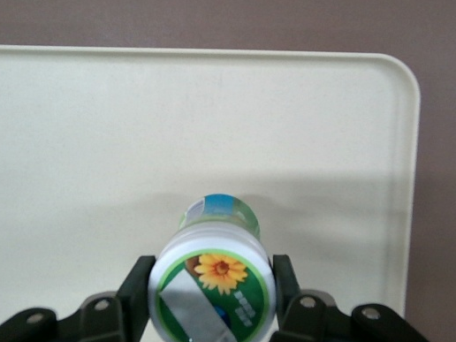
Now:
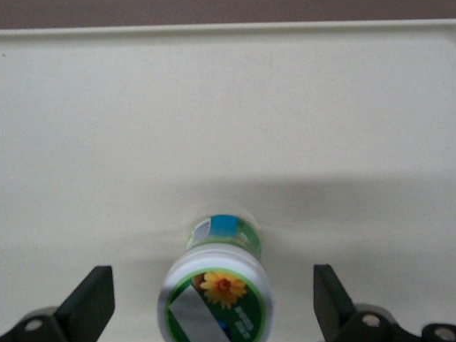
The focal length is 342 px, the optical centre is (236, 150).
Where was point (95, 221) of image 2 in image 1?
[62, 213]
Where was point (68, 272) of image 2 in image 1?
[38, 257]
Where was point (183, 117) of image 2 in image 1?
[142, 127]
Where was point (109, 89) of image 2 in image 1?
[78, 100]
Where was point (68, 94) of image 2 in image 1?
[42, 102]
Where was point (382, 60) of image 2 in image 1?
[317, 85]
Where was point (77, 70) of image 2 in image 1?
[50, 81]
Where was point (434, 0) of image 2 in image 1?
[365, 34]
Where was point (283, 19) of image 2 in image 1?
[232, 45]
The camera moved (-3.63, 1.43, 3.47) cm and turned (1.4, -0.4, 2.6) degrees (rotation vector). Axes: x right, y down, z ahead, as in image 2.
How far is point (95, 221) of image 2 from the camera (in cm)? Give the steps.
Same point in image 1: (62, 213)
Lens distortion: small
Without the rotation = (62, 213) rotated by (-1.4, 0.4, -2.6) degrees = (67, 229)
Shift in x = 67 - 95 = -28 px
Pixels from centre = 67 - 236 = -169 px
Depth = (focal length * move right - pixels from centre * move ahead) / shift = (342 * (-3.63) - (-169) * 3.47) / (-28) = (-1241.46 - (-586.43)) / (-28) = -655.03 / (-28) = 23.4 cm
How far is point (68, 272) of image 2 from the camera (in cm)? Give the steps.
Same point in image 1: (38, 257)
Lens distortion: small
Without the rotation = (38, 257) rotated by (-1.4, 0.4, -2.6) degrees = (45, 275)
Shift in x = 45 - 68 = -23 px
Pixels from centre = 45 - 236 = -191 px
Depth = (focal length * move right - pixels from centre * move ahead) / shift = (342 * (-3.63) - (-191) * 3.47) / (-23) = (-1241.46 - (-662.77)) / (-23) = -578.69 / (-23) = 25.2 cm
